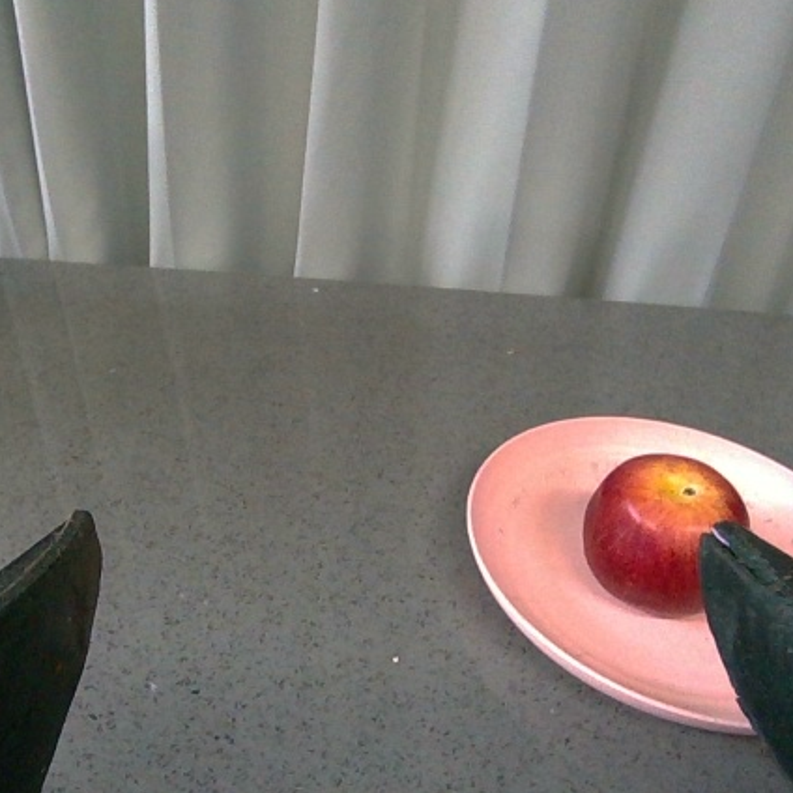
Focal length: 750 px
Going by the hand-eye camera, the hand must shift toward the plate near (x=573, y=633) down.
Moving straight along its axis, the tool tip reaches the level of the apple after 20.7 cm.
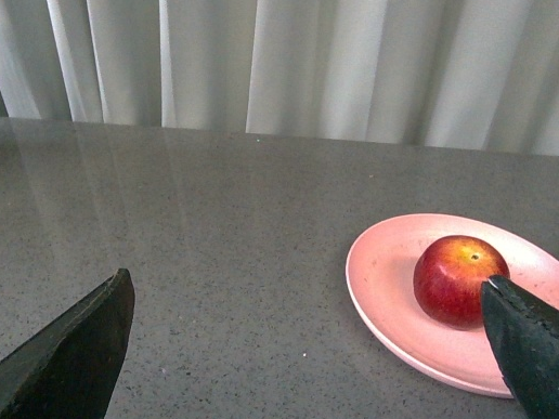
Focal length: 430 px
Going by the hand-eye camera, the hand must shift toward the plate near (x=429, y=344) down.
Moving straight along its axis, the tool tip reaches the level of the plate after 17.9 cm.
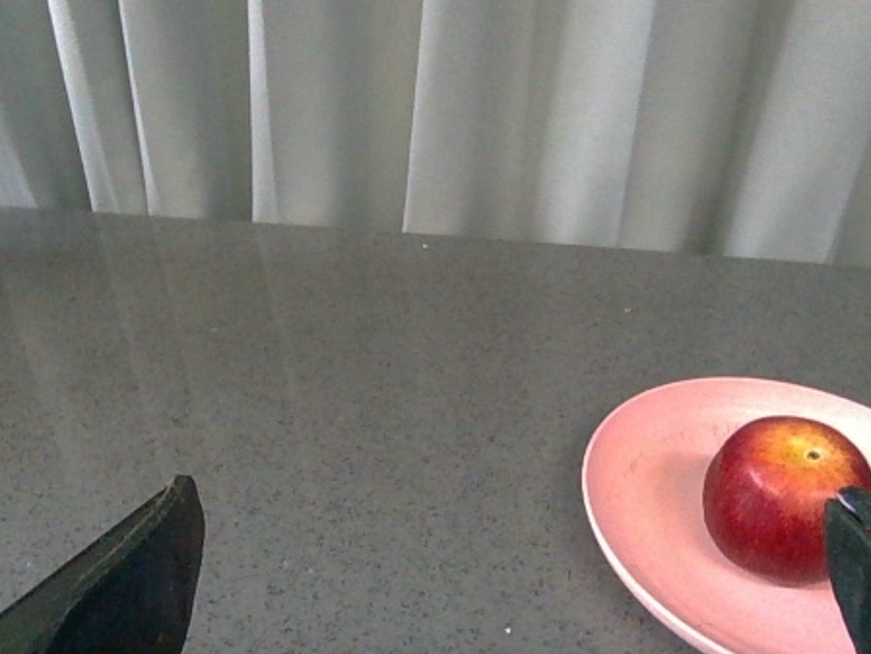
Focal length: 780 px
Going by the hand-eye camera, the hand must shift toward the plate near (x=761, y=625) down.
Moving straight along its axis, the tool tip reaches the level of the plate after 17.1 cm.
